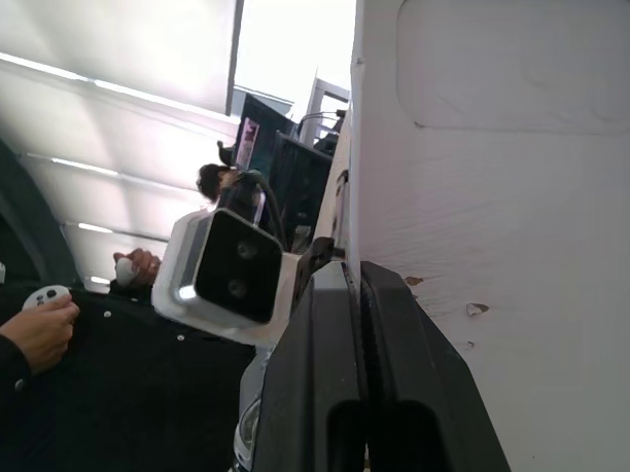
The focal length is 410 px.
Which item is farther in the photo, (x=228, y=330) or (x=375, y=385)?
(x=228, y=330)

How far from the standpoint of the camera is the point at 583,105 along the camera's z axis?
119mm

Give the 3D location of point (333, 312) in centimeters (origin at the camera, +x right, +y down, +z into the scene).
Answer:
(0.3, 1.4, 7.2)

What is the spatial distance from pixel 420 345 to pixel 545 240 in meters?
0.07

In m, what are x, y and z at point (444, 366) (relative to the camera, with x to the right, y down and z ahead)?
(0.021, 0.021, 0.065)

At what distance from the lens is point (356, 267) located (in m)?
0.09

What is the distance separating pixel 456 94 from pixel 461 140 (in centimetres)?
1.4

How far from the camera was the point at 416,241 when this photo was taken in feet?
0.36

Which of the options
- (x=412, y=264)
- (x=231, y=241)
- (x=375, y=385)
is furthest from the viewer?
(x=231, y=241)

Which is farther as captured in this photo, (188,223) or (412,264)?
(188,223)

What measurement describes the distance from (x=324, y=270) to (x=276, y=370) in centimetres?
2.9

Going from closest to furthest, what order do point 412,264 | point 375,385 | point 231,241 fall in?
point 375,385 → point 412,264 → point 231,241

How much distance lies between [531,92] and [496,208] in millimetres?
39

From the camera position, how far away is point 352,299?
3.06 inches

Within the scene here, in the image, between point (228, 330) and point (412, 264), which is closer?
point (412, 264)

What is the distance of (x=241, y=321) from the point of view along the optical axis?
7.02 inches

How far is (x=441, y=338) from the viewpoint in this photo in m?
0.07

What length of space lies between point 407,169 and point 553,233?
4.4cm

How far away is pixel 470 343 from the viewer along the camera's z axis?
10.4 centimetres

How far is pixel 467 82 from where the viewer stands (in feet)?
0.39

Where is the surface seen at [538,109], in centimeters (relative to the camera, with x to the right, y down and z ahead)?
(6.6, -3.7, 11.9)

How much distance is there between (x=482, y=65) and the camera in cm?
12.1

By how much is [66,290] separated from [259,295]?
0.78m
